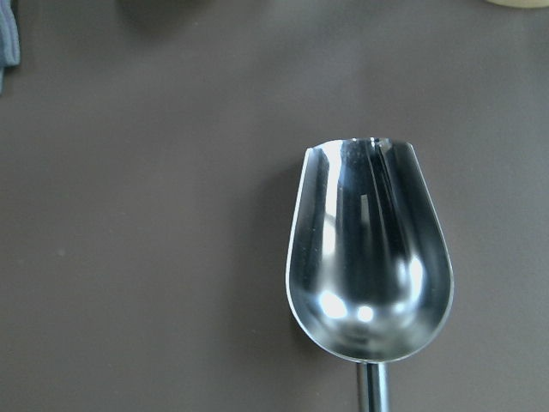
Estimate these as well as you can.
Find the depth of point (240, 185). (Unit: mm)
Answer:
306
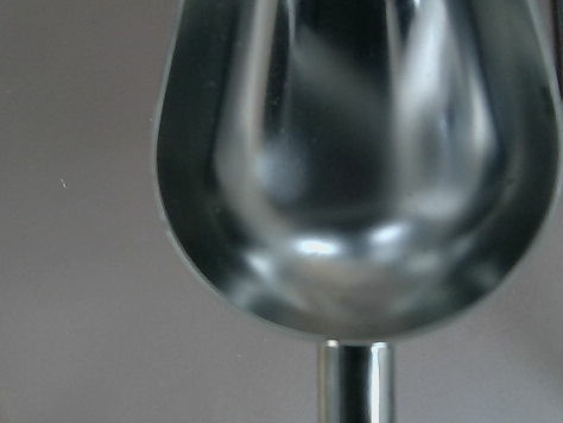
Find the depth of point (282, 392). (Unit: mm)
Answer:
373
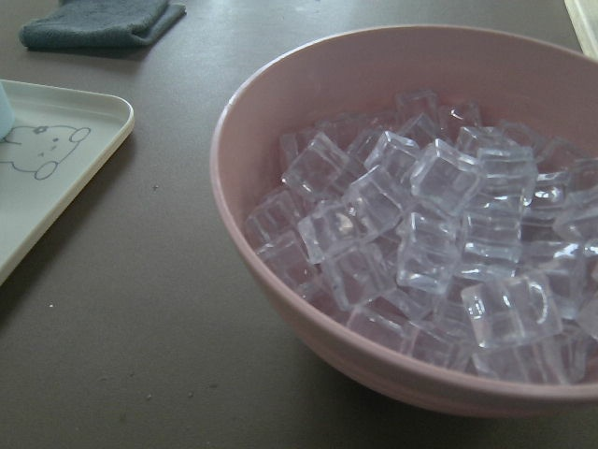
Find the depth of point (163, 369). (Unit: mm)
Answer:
208
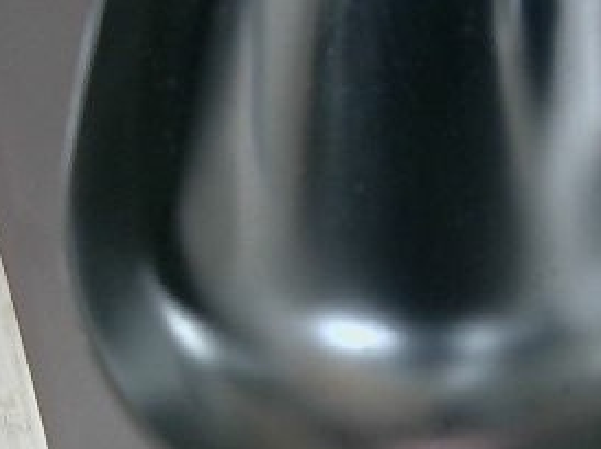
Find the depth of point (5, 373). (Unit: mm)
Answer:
429
